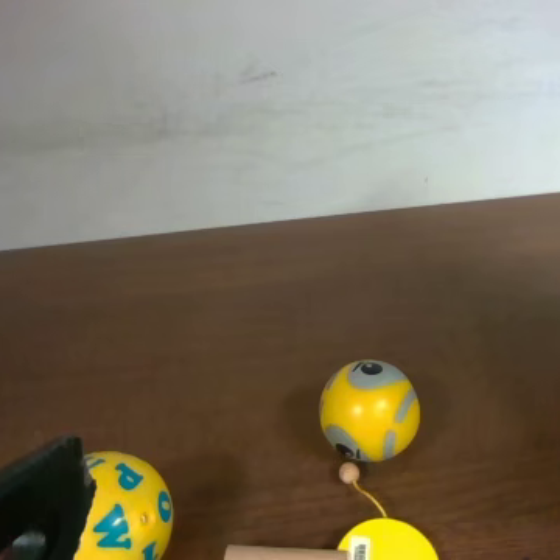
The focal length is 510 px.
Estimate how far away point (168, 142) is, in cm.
56.8
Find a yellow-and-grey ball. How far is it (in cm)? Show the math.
Pixel: (369, 403)
Endpoints: (370, 360), (370, 461)
Size in pixels = 461 − 360 = 101 px
True size ≈ 5.4 cm
Distance = focal length × true size / size in pixels = 510 × 5.4 / 101 = 27.3 cm
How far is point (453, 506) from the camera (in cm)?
26.9
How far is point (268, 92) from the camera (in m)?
0.550
